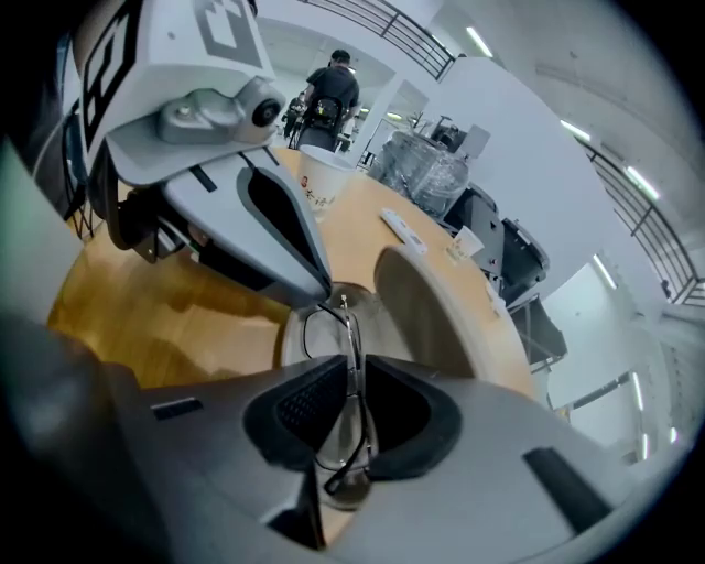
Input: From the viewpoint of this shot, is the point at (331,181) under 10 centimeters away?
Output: no
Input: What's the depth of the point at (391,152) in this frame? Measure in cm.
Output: Estimated at 107.9 centimeters.
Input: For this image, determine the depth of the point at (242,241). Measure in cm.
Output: The camera is 6.3 centimeters from the point at (242,241).
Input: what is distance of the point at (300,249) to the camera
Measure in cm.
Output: Around 10.8 centimeters.
